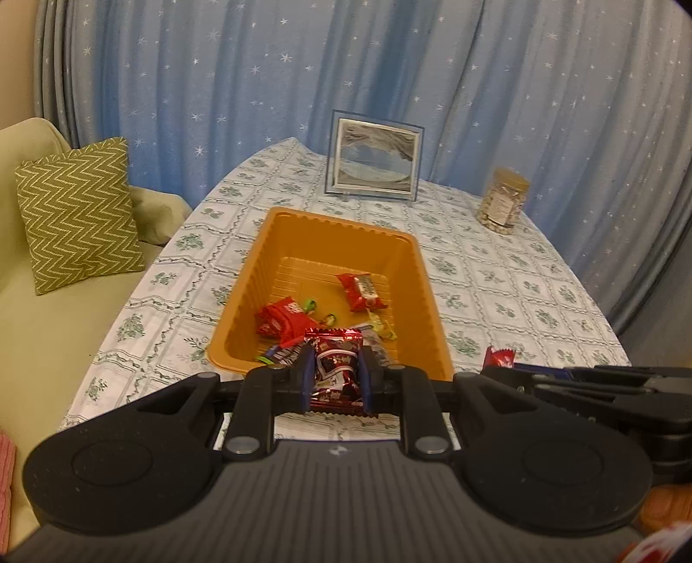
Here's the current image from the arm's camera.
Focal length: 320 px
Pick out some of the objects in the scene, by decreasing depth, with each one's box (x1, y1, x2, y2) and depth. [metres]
blue star curtain: [47, 0, 692, 329], 0.723 m
clear plastic jar: [476, 168, 530, 235], 0.681 m
picture frame: [325, 110, 424, 201], 0.647 m
orange plastic bin: [208, 207, 453, 380], 0.467 m
red candy wrapper: [336, 273, 387, 312], 0.394 m
yellow wrapped candy: [368, 310, 397, 340], 0.373 m
red candy wrapper: [257, 297, 318, 348], 0.310 m
red candy wrapper: [483, 346, 515, 368], 0.185 m
red candy wrapper: [305, 329, 363, 414], 0.140 m

